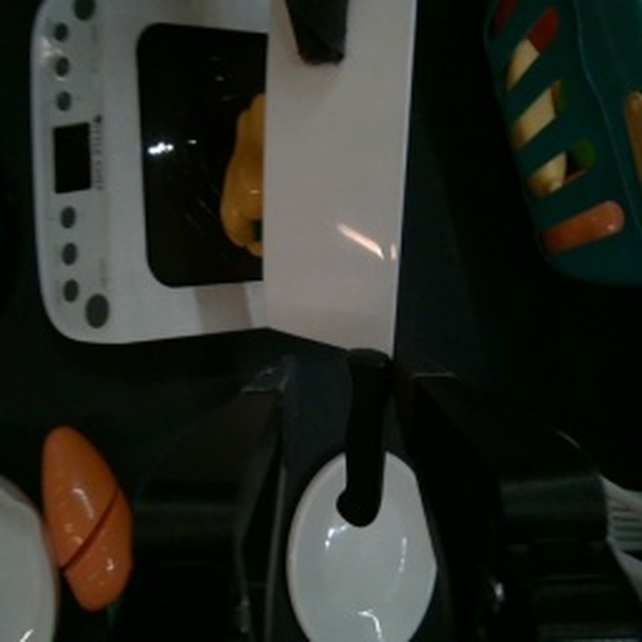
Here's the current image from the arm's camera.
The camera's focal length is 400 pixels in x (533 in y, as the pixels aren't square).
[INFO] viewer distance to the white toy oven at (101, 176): 22.4 cm
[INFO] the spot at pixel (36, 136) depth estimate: 22.1 cm
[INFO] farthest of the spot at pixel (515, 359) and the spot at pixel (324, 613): the spot at pixel (515, 359)
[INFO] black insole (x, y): no black insole in view
